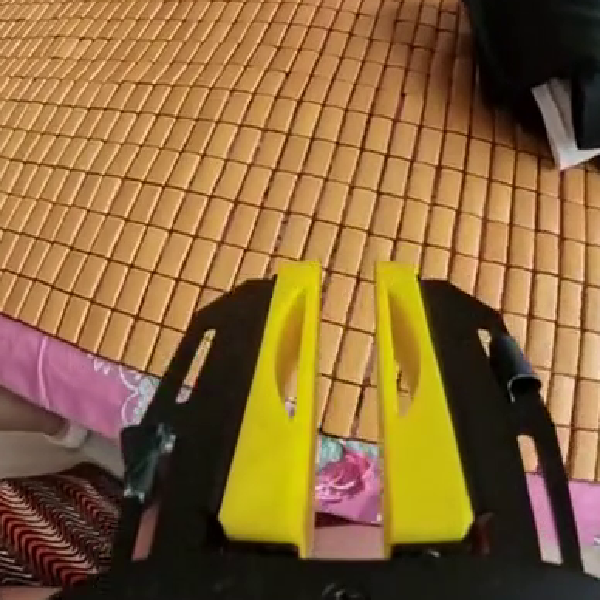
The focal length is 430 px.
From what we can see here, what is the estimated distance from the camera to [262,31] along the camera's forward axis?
0.377 metres

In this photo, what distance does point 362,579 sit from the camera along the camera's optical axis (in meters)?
0.049

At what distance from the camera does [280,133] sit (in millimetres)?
337

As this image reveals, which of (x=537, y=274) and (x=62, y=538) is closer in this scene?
(x=537, y=274)

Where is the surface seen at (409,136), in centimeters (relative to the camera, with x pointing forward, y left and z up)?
(32.2, -8.6, 13.1)

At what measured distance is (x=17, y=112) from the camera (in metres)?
0.383

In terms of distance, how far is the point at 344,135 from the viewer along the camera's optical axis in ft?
1.080

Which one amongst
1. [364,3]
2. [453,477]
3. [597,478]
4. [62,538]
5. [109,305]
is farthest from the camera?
[62,538]

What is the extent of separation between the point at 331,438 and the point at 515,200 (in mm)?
223

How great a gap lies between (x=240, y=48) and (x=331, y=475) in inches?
14.83

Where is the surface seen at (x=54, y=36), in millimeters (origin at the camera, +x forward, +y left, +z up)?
(420, 307, 308)

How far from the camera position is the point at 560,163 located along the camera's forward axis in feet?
0.951

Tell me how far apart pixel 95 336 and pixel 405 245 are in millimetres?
237

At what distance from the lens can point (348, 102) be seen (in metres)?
0.341

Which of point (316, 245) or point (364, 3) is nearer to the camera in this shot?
point (316, 245)

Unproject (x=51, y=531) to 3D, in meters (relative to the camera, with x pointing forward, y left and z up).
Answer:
(0.453, 0.311, -0.288)

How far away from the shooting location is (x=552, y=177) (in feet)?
0.991

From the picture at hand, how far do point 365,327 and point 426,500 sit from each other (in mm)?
227

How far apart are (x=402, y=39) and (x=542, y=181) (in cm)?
19.4

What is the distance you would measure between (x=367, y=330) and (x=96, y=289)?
20.5 cm

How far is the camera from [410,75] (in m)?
0.345

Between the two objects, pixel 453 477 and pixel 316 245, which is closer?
pixel 453 477

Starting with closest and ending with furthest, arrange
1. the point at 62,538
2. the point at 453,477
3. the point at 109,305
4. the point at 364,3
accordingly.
the point at 453,477
the point at 109,305
the point at 364,3
the point at 62,538
